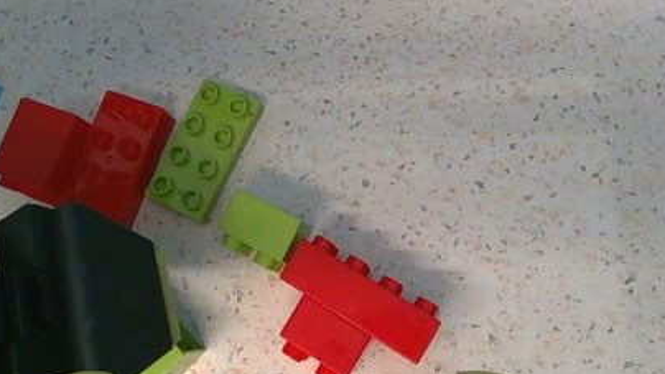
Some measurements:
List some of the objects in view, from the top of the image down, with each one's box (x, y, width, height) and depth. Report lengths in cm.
1. green toy brick: [148, 79, 115, 143], 30.3 cm
2. green toy brick: [219, 191, 87, 82], 27.0 cm
3. red toy brick: [281, 237, 158, 125], 25.5 cm

